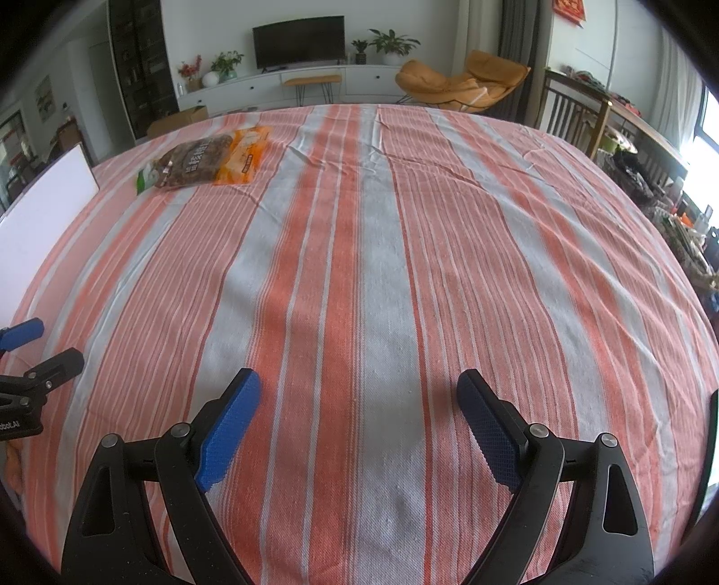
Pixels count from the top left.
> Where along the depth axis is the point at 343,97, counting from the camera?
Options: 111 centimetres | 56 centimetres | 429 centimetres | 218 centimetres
218 centimetres
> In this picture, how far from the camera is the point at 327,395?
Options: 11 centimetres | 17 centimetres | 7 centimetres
11 centimetres
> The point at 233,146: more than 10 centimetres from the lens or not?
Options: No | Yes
Yes
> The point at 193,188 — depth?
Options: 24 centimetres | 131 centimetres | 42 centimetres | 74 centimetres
24 centimetres
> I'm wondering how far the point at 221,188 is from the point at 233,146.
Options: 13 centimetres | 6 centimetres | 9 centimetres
6 centimetres
